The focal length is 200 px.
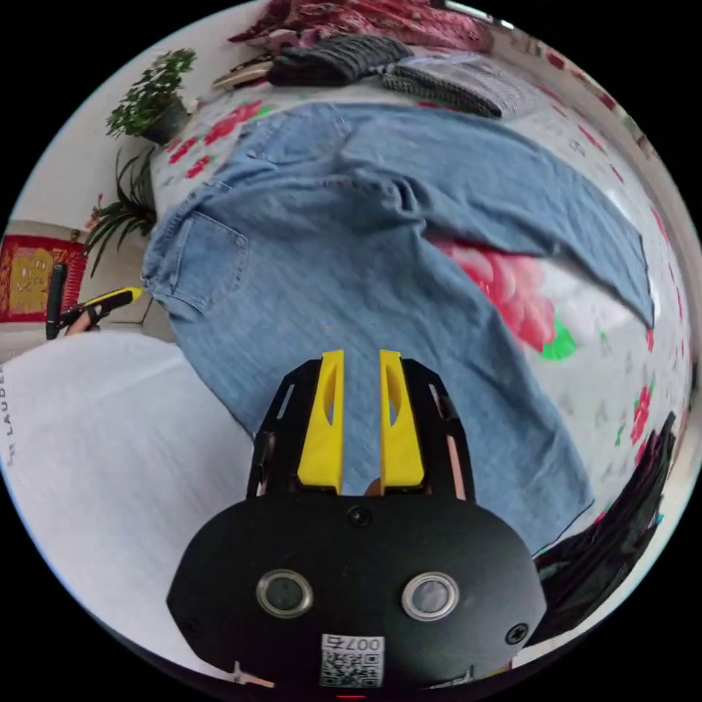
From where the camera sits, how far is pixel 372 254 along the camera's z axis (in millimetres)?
174

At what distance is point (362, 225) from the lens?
6.82 inches

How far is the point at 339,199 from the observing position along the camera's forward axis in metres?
0.171

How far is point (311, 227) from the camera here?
182mm

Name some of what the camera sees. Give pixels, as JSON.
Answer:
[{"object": "jeans", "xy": [351, 256]}]

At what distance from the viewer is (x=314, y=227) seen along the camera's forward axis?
0.598 feet

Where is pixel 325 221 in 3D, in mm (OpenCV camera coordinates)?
(-28, -139, 180)

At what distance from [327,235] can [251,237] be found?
9.5cm

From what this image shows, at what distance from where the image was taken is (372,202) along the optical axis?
6.42 inches

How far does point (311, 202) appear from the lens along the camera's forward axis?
17.6 centimetres

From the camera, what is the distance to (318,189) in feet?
0.572

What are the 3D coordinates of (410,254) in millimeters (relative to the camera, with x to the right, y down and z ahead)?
(51, -93, 165)
